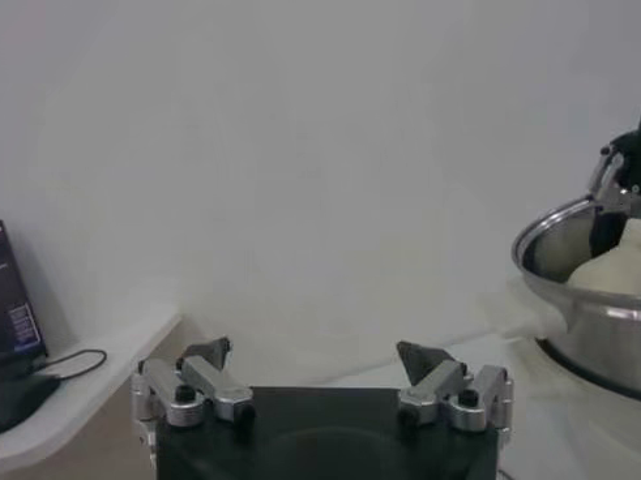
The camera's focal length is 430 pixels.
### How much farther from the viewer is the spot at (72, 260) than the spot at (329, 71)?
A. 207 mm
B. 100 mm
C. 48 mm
B. 100 mm

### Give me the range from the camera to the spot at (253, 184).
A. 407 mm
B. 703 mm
B. 703 mm

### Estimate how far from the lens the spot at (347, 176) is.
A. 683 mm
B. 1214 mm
A. 683 mm

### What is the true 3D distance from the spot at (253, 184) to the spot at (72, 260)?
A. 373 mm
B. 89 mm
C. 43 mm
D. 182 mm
A. 373 mm

